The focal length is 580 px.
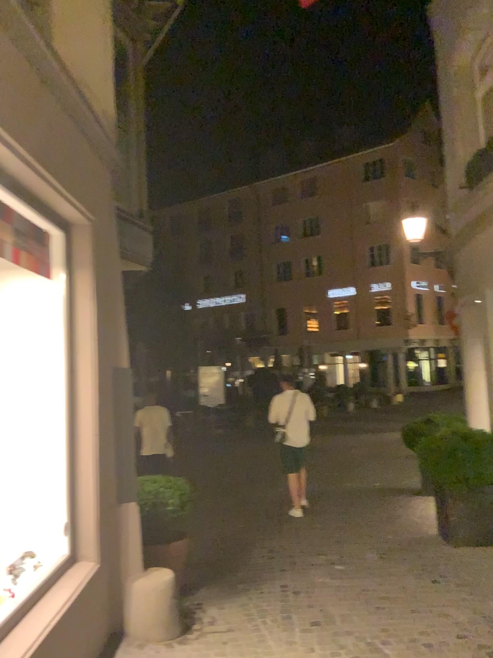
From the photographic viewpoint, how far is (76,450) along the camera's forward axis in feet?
12.5

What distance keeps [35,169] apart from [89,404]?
169 centimetres

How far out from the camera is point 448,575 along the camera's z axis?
4.78 meters

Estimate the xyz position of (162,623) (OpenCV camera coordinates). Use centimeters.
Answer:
(-57, 201, 394)

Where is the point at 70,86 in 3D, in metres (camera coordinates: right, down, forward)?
(-1.00, -1.39, 3.29)

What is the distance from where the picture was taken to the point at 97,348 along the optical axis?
3.99 m

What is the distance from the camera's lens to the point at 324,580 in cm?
478

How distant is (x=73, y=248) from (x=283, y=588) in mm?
3130

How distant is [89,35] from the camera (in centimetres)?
361

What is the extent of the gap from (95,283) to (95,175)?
722 mm

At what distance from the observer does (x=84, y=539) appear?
3.76 m

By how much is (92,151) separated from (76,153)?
1.04 ft

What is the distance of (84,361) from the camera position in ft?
12.8

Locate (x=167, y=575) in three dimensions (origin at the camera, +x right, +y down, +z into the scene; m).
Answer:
(-0.56, 1.74, 4.08)

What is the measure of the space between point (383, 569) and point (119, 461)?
249 centimetres

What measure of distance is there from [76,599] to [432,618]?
2449 millimetres

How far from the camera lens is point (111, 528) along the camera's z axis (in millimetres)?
4006

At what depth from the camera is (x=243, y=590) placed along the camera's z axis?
15.4 feet

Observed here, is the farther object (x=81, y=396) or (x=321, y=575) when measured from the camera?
(x=321, y=575)
